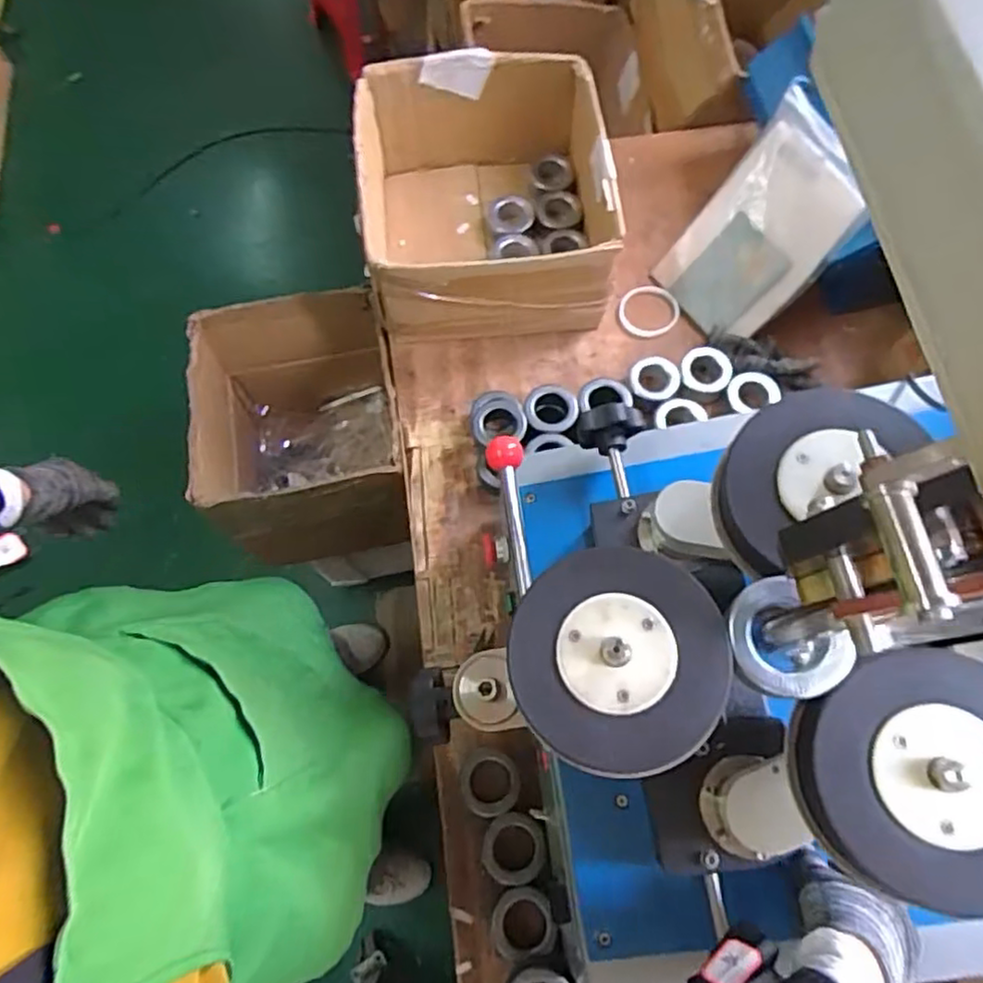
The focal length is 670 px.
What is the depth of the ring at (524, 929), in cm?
69.4
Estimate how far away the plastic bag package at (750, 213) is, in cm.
89.8
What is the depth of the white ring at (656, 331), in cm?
98.5
